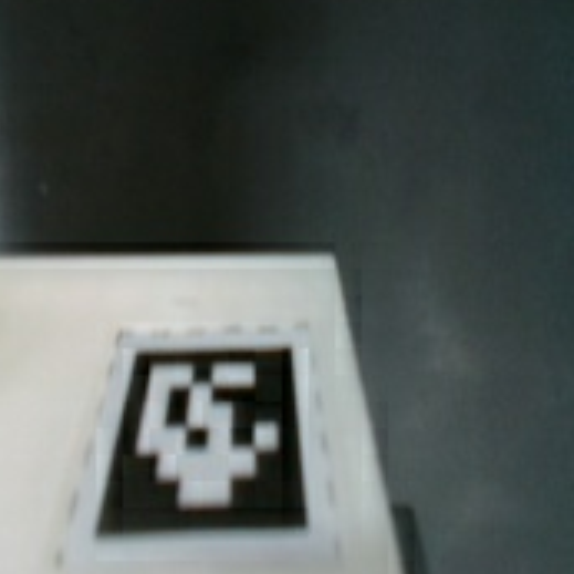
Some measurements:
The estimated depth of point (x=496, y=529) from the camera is 157 mm.
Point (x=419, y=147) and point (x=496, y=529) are 71 mm apart.
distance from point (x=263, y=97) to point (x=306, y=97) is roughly 10 mm
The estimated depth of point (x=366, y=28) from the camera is 122 mm.
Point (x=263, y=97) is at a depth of 125 mm.
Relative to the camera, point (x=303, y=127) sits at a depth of 127 mm.
